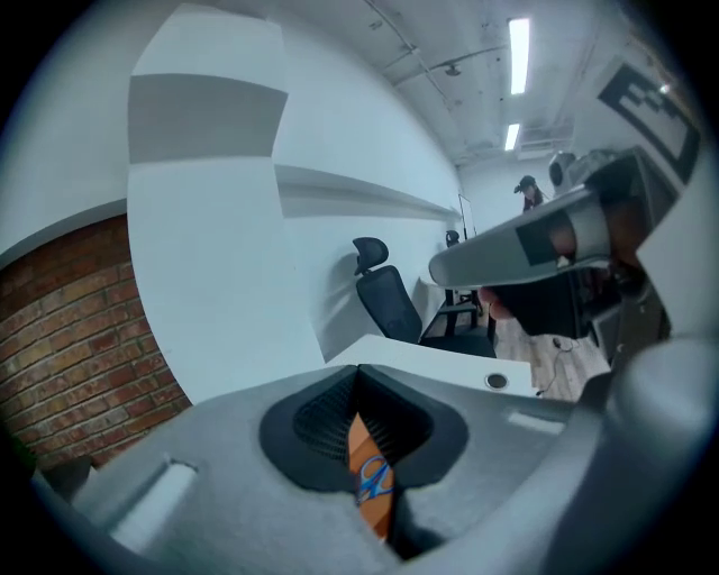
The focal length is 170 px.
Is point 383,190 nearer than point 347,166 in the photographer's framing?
No

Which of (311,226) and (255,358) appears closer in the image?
(255,358)

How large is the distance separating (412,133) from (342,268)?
1838 mm

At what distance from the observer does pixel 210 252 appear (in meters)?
0.331

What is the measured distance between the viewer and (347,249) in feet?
3.105

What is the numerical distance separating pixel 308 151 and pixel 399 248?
102.9cm

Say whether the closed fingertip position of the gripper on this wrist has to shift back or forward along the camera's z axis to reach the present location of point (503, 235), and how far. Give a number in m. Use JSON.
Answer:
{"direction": "back", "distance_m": 0.042}

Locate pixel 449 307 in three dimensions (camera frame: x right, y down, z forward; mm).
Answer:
(595, 145, 1040)

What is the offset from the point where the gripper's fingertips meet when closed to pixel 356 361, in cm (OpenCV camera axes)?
(-1.9, 21.4, 45.6)

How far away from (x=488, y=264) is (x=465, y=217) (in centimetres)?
321.1

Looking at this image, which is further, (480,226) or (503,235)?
(480,226)

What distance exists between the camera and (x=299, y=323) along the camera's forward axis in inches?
20.43

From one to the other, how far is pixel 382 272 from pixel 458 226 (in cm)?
358.4

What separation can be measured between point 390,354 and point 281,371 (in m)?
0.364

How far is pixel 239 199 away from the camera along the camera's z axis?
374mm

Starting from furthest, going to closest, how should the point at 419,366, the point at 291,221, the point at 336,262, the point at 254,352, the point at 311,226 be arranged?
the point at 336,262, the point at 311,226, the point at 291,221, the point at 419,366, the point at 254,352

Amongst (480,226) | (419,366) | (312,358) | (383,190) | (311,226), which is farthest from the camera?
(480,226)

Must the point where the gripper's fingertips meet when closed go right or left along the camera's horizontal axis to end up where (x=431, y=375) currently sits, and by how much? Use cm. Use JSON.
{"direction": "right", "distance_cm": 19.2}

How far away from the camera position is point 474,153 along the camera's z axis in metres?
3.054

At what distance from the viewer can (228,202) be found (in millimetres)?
354

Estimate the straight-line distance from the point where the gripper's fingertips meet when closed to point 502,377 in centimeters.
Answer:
45.2

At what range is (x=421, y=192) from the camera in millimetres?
1448

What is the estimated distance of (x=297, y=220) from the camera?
0.710 meters

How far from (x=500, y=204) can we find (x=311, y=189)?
16.442 feet

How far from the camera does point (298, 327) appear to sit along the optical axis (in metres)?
0.515

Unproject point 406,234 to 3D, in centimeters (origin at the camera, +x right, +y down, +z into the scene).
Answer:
(42.7, -47.5, 150.3)

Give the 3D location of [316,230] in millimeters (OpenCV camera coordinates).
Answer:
(-212, -265, 788)
